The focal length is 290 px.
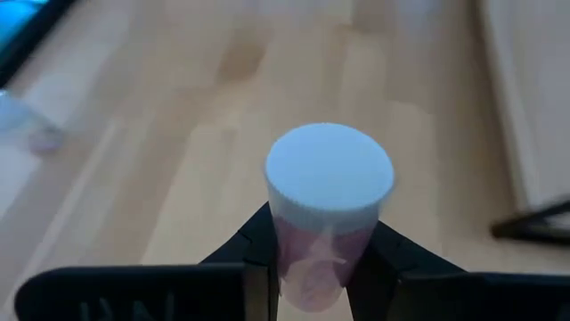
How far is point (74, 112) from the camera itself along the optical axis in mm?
315

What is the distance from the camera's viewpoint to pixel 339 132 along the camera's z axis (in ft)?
0.221

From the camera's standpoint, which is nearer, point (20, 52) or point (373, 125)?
point (373, 125)

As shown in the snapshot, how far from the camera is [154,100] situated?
1.037 ft

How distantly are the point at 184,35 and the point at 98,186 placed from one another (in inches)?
8.42

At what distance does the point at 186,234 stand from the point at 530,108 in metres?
0.301

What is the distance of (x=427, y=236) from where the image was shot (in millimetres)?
232

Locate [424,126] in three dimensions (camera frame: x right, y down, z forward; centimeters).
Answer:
(13.4, -3.6, 28.1)

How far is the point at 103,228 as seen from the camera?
25.0cm

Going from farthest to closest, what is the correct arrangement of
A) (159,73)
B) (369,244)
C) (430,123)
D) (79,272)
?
(159,73), (430,123), (369,244), (79,272)

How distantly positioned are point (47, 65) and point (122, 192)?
22.4 centimetres

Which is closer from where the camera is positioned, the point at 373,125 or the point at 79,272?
the point at 79,272

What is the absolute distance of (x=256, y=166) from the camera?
27.1cm

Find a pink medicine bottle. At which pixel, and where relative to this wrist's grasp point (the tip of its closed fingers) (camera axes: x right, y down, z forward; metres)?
[326,214], offset (-0.003, -0.009, -0.054)

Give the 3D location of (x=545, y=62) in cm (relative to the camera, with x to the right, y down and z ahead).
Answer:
(22.7, -8.8, 25.1)

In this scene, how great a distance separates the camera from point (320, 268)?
0.072m

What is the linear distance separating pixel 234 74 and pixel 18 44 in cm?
27.3

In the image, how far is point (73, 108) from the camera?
31.8 centimetres
